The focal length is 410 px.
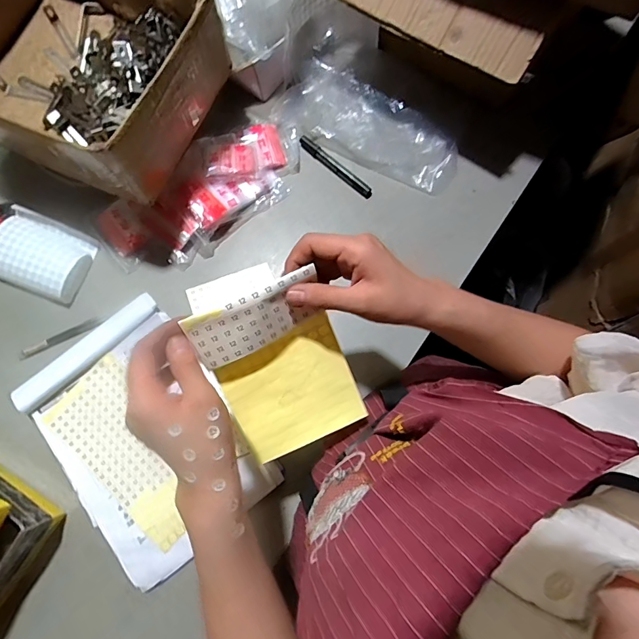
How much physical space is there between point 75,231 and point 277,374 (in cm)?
40.4

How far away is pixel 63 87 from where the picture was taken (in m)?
0.541

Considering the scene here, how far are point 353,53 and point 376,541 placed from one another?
0.711m

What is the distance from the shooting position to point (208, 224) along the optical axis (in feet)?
1.865

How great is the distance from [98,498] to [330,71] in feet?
2.226

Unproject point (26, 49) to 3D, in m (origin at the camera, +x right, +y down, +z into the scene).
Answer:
(-0.407, -0.375, 0.562)

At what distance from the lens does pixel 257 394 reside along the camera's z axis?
0.408m

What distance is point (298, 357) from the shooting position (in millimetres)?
411

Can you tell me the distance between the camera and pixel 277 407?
414mm

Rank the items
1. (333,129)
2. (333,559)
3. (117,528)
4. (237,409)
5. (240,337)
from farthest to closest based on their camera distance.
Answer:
1. (333,129)
2. (117,528)
3. (237,409)
4. (240,337)
5. (333,559)

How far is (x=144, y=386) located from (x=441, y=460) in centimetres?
22.0

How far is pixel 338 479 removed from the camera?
1.167ft

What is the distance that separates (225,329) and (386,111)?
17.77 inches

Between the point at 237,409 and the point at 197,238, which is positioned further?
the point at 197,238

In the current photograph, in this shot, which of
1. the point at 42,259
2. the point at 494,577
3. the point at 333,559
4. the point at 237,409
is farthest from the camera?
the point at 42,259

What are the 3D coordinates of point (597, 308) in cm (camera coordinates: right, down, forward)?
(50.7, -2.1, 74.6)

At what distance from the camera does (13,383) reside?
55.0cm

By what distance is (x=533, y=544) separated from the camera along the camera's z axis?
200 millimetres

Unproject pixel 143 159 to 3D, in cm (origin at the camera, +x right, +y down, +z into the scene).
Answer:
(-20.9, -18.9, 48.0)

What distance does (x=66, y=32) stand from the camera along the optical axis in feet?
1.881

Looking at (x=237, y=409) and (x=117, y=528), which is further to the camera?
(x=117, y=528)

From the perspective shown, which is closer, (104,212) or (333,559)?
(333,559)

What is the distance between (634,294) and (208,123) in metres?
0.753
